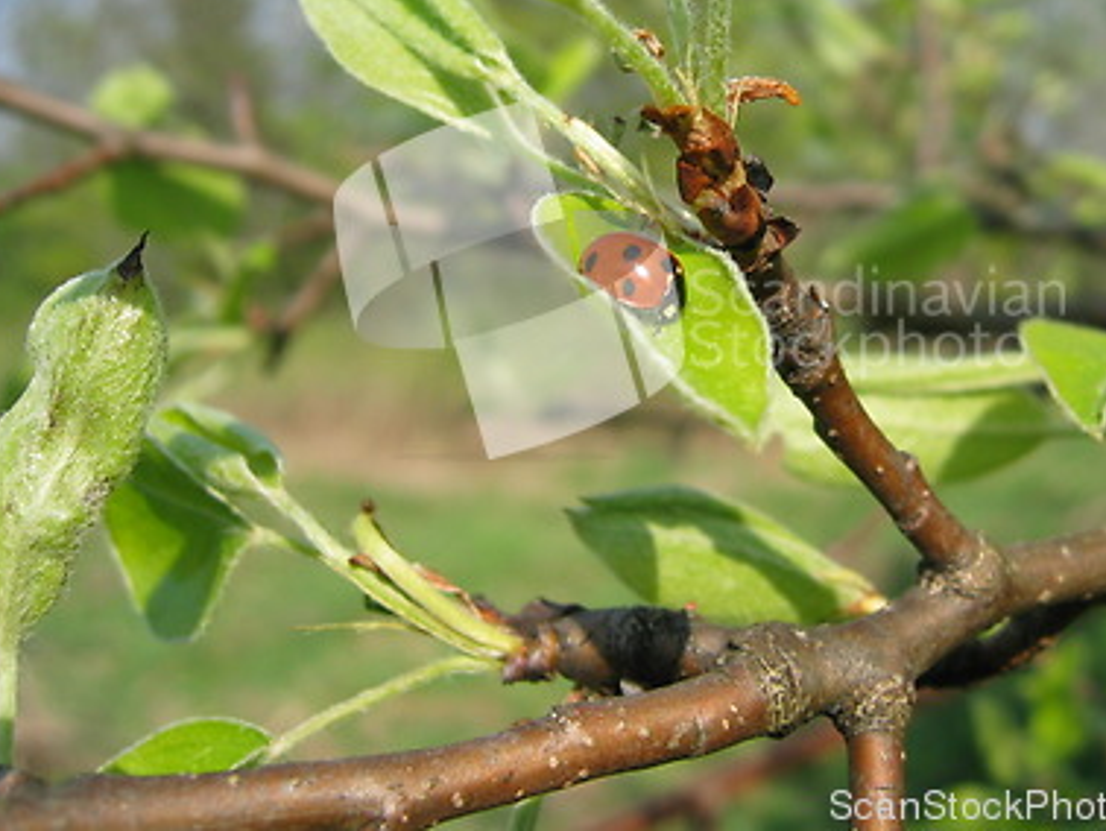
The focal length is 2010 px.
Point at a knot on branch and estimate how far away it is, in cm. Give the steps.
Pixel: (721, 182)
Opposite edges: (671, 106), (768, 258)
Apparent size = sqrt((768 - 671)**2 + (258 - 106)**2) = 180 px
Real size ~ 1.1 cm
Distance = focal length * real size / apparent size = 2010 * 1.1 / 180 = 12.3 cm
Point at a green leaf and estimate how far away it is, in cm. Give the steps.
Pixel: (715, 557)
Opposite edges: (569, 513), (876, 604)
Apparent size = sqrt((876 - 569)**2 + (604 - 513)**2) = 320 px
Real size ~ 2.5 cm
Distance = focal length * real size / apparent size = 2010 * 2.5 / 320 = 15.7 cm
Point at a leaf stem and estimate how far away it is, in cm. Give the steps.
Pixel: (367, 700)
Opposite edges: (258, 759), (487, 662)
Apparent size = sqrt((487 - 258)**2 + (759 - 662)**2) = 249 px
Real size ~ 1.7 cm
Distance = focal length * real size / apparent size = 2010 * 1.7 / 249 = 13.7 cm
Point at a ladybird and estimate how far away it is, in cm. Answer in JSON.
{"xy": [636, 273], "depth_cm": 12.9}
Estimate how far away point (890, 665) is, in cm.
13.2
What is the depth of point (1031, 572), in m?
0.15
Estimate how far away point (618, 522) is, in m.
0.16
